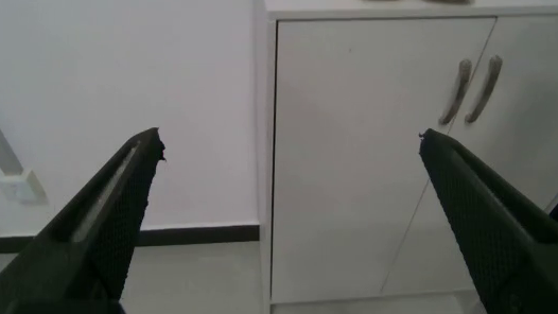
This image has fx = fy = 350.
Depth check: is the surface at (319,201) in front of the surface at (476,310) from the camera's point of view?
yes
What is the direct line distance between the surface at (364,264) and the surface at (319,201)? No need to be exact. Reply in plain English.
Somewhere around 224 mm.
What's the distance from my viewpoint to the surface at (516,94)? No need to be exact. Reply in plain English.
436 mm from the camera.
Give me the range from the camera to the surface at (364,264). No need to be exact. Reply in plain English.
Depth: 656 mm.
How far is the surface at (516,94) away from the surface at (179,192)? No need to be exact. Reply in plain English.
My estimate is 659 mm.
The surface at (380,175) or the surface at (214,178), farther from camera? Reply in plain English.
the surface at (214,178)
